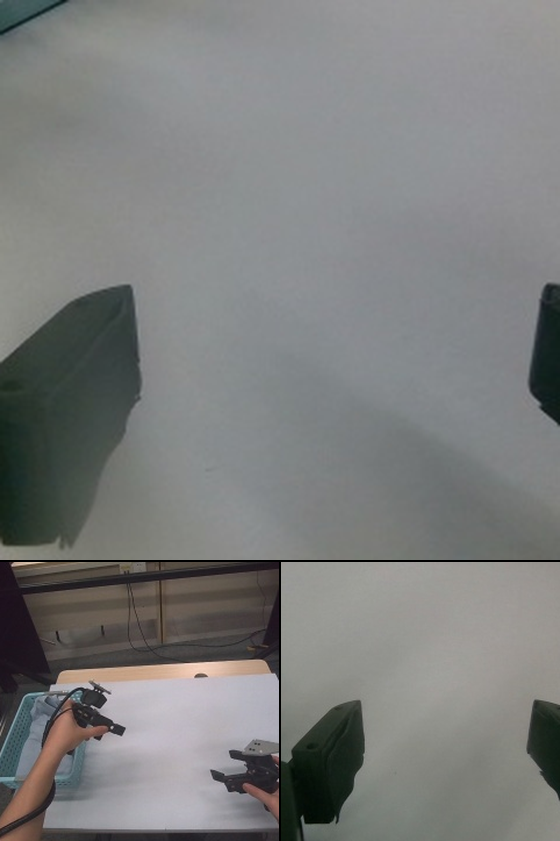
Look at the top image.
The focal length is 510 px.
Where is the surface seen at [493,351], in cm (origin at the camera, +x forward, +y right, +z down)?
(15.1, 6.4, 2.1)

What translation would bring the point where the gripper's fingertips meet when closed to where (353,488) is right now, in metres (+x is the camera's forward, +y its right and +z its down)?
(0.022, 0.009, 0.049)

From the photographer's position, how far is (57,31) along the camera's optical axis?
343 mm

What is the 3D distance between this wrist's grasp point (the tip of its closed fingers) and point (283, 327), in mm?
58

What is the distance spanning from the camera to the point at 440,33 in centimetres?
26.3

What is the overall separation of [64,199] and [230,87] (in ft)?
0.335

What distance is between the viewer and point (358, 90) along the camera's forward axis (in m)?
0.244

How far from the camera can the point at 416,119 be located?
222 mm

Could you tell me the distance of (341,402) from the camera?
14.9cm

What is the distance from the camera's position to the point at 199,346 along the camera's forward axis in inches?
6.68

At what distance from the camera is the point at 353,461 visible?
13.9 cm

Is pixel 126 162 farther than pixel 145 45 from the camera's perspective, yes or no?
No

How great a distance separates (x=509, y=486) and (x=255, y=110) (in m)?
0.193

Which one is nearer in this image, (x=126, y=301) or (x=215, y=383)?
(x=126, y=301)

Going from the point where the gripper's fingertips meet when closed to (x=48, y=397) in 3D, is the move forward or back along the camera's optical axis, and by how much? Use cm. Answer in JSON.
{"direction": "back", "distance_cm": 4.8}

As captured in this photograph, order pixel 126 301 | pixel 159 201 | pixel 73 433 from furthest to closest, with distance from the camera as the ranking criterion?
pixel 159 201 → pixel 126 301 → pixel 73 433

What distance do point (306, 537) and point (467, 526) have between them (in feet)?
0.132

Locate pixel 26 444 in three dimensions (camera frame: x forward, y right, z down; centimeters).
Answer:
(6.5, -3.2, 2.1)

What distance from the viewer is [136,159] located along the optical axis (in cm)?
23.9

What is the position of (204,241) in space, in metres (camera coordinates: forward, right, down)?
(0.199, -0.029, -0.015)

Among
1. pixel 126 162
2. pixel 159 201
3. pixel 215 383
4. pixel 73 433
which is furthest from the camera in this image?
pixel 126 162

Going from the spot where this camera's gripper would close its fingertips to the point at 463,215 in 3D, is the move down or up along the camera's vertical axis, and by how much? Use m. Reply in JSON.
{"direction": "up", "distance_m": 0.030}

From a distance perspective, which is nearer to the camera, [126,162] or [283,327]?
[283,327]

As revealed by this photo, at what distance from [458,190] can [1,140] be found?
23.2 cm

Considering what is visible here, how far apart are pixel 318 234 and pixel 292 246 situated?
0.011m

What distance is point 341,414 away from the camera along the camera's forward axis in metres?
0.147

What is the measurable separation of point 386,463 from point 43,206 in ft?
0.602
